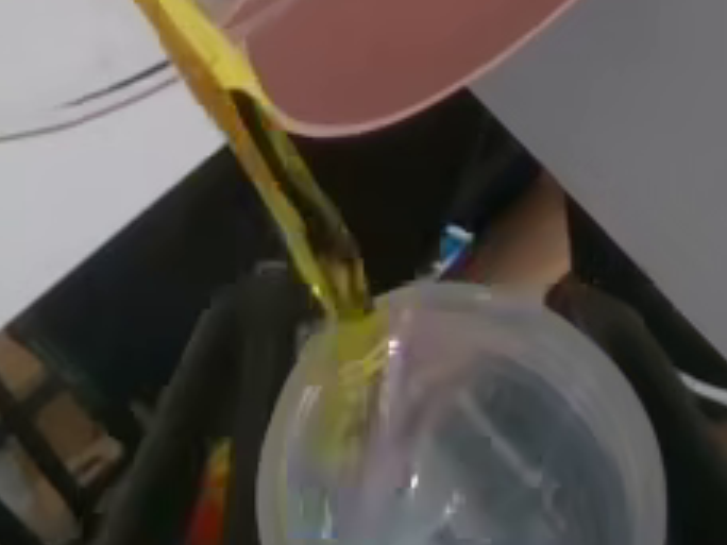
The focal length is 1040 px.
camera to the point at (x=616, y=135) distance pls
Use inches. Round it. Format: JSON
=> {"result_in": 24}
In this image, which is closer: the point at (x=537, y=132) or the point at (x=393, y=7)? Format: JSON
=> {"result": "point at (x=393, y=7)"}
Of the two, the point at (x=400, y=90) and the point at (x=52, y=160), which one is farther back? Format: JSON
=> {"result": "point at (x=52, y=160)"}
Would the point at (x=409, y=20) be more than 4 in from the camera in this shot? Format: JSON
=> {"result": true}
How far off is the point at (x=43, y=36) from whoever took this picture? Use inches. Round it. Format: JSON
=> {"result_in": 10}
